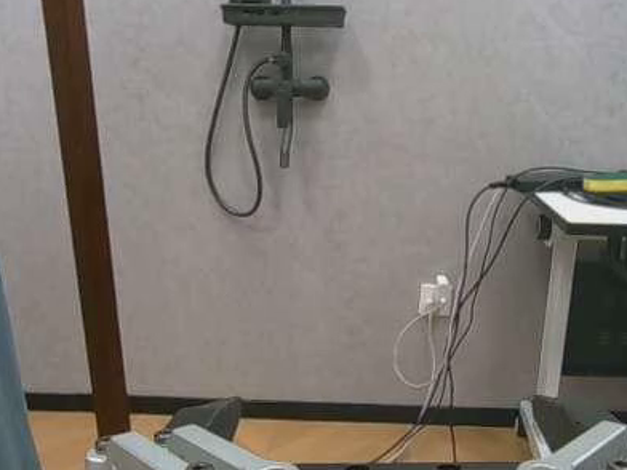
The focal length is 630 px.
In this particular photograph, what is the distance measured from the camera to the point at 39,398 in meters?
1.842

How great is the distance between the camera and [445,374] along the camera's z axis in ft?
5.593

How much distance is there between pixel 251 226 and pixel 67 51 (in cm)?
87.7

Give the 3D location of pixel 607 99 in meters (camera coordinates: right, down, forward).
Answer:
(0.711, -0.327, 1.487)

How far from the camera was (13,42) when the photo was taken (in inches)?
62.75

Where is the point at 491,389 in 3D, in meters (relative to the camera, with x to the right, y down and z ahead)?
(0.496, 0.429, 1.700)

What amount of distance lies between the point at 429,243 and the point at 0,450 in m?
1.251

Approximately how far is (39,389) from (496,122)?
4.799 feet

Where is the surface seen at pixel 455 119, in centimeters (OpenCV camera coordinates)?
(34.9, -28.4, 153.7)

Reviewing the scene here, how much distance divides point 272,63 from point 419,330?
785 millimetres

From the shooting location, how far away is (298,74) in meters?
1.548

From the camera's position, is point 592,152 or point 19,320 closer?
point 592,152

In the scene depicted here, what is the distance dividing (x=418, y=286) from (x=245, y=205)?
50.0 centimetres

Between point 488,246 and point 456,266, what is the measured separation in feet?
0.318

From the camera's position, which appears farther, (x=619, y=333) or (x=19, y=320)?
(x=19, y=320)

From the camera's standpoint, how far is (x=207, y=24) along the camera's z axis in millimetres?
1540

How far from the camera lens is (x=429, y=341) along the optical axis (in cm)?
168.8

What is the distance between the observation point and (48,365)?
1.814 metres

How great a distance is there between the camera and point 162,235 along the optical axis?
1684 mm

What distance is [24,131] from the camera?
1.648 metres
